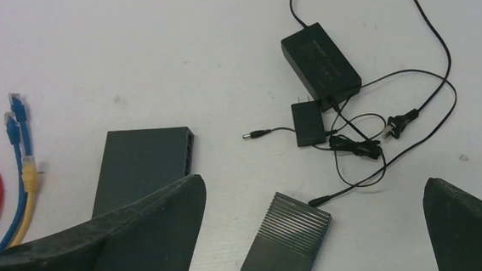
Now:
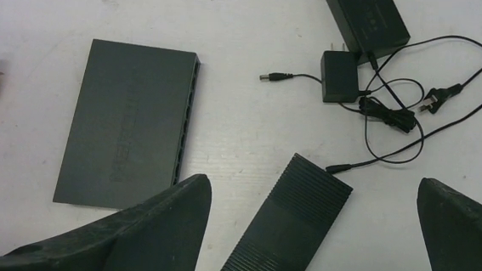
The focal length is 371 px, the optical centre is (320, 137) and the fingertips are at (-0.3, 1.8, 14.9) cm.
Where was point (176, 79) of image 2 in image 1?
[174, 150]
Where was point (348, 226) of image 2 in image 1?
[334, 252]
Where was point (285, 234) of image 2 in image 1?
[276, 264]
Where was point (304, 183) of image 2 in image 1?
[288, 217]
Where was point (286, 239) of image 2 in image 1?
[278, 269]
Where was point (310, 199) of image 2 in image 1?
[296, 230]
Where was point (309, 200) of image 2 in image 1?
[295, 231]
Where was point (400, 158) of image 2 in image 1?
[373, 181]
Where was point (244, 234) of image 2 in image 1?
[241, 270]
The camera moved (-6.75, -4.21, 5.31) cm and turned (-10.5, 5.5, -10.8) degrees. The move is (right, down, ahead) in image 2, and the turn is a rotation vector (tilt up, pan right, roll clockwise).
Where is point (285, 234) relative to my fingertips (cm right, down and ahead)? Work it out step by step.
Match in image 1: (276, 264)
Lens distortion: small
With the camera's turn undone = (276, 264) rotated by (10.5, -5.5, 10.8) degrees = (226, 180)
Shift in x = 226 − 285 = -59 px
Pixels from centre = 226 − 320 = -94 px
Depth = (focal length × move right − pixels from centre × move ahead) / shift = (371 × (-6.75) − (-94) × 5.31) / (-59) = (-2504.25 − (-499.14)) / (-59) = -2005.11 / (-59) = 34.0 cm
Right of the camera = (x − centre x) × depth / focal length = (285 − 320) × 34.0 / 371 = -3.2 cm
Down from the camera = (y − centre y) × depth / focal length = (234 − 137) × 34.0 / 371 = 8.9 cm
From the fingertips = (right, down, depth) − fingertips = (-3.2, 8.9, 34.0) − (-0.3, 1.8, 14.9) = (-2.9, 7.1, 19.1) cm
Is that point where the fingertips would close? no
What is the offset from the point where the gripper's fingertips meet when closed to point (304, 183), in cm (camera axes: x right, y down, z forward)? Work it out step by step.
Match in image 1: (288, 217)
Lens distortion: small
With the camera's turn undone = (288, 217) rotated by (10.5, -5.5, 10.8) degrees = (245, 138)
Shift in x = 245 − 304 = -59 px
Pixels from centre = 245 − 320 = -75 px
Depth = (focal length × move right − pixels from centre × move ahead) / shift = (371 × (-6.75) − (-75) × 5.31) / (-59) = (-2504.25 − (-398.25)) / (-59) = -2106 / (-59) = 35.7 cm
Right of the camera = (x − centre x) × depth / focal length = (304 − 320) × 35.7 / 371 = -1.5 cm
Down from the camera = (y − centre y) × depth / focal length = (183 − 137) × 35.7 / 371 = 4.4 cm
From the fingertips = (right, down, depth) − fingertips = (-1.5, 4.4, 35.7) − (-0.3, 1.8, 14.9) = (-1.2, 2.6, 20.8) cm
Is that point where the fingertips would close? no
